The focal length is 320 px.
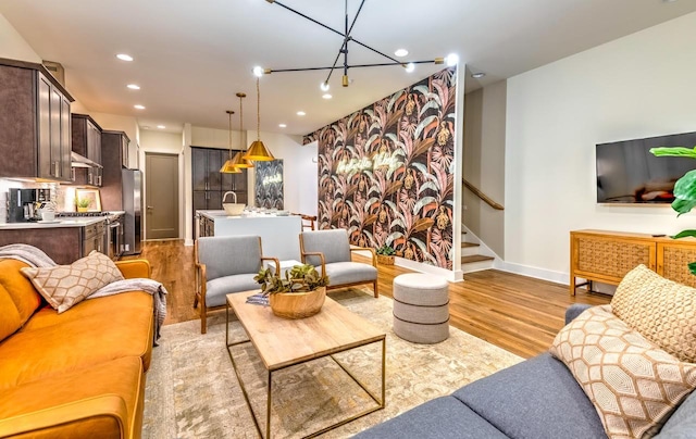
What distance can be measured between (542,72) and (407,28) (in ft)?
7.78

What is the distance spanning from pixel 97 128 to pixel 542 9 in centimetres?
721

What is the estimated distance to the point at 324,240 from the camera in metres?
3.97

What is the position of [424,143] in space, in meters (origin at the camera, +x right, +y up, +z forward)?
(1.20, 1.19, 5.10)

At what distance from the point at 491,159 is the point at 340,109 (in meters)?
3.17

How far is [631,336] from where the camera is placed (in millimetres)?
1239

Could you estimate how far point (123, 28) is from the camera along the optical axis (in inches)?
140

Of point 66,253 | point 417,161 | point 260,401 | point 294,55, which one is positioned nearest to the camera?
point 260,401

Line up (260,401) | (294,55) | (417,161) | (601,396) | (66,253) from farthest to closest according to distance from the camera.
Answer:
(417,161)
(294,55)
(66,253)
(260,401)
(601,396)

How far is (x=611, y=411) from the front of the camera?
1048 millimetres

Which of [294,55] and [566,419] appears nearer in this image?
[566,419]

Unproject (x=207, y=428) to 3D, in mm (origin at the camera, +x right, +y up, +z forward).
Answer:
(-733, -1090, 1689)

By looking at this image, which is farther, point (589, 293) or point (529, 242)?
point (529, 242)

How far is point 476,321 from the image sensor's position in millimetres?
3172

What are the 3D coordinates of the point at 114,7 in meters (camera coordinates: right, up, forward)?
(-2.28, 2.07, 3.17)

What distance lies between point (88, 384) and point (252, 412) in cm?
83

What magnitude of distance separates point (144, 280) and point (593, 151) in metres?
5.18

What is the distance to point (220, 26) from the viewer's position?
139 inches

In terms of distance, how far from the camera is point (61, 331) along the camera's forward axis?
5.85 feet

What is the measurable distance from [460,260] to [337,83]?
3386 millimetres

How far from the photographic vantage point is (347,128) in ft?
24.1

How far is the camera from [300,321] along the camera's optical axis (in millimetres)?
2014

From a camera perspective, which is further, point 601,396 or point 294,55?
point 294,55
